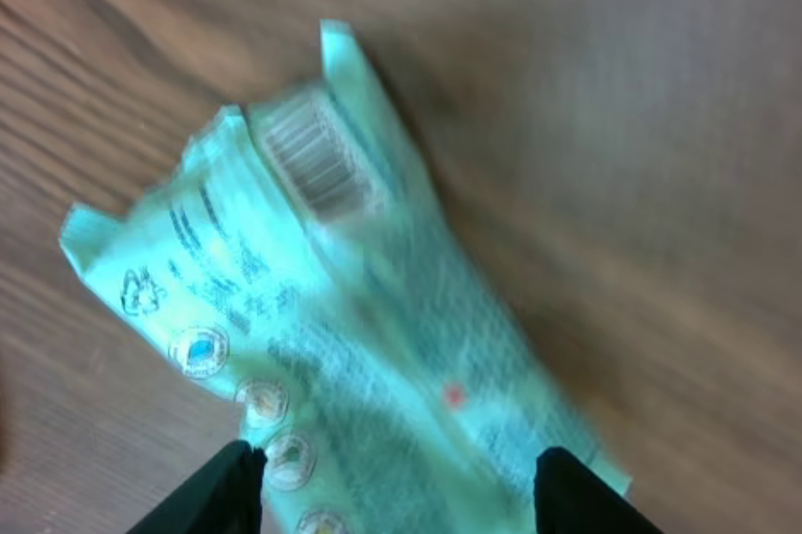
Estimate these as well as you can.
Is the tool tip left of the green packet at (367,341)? no
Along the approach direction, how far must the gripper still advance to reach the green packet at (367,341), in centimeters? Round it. Depth-wise, along the approach, the green packet at (367,341) lies in front of the fingers by 3 centimeters.
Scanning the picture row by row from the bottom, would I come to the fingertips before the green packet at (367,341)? Yes.
